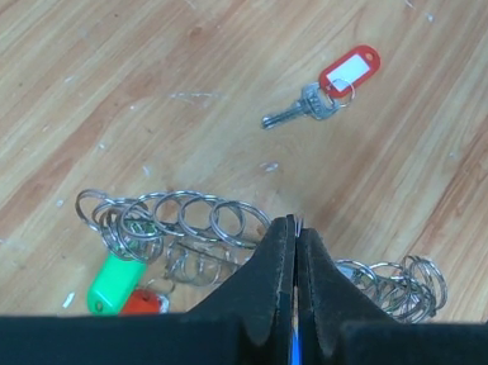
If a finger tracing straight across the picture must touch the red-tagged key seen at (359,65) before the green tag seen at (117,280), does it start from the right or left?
right

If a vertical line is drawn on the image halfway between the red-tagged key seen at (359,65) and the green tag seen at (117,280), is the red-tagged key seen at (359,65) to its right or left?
right

